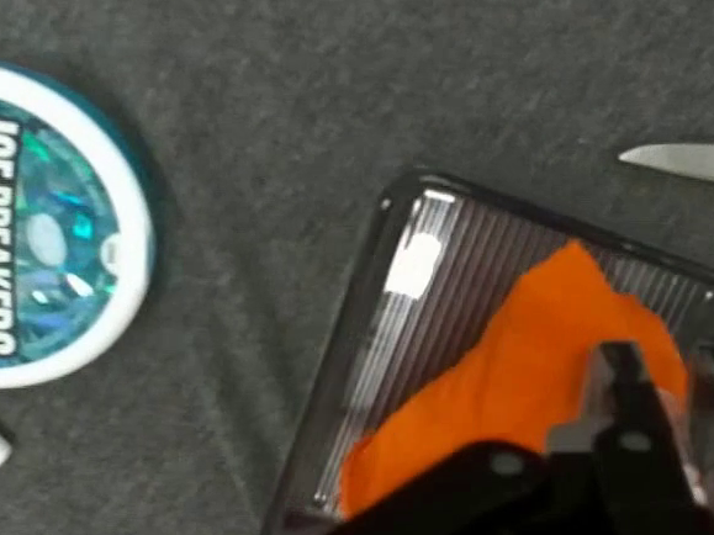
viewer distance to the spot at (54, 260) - 23 centimetres.
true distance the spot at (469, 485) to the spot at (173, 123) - 15 centimetres.
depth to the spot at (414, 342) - 25 centimetres.
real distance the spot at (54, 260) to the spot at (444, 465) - 14 centimetres.
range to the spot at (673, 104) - 23 centimetres.
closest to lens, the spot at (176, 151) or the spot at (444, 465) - The spot at (444, 465).
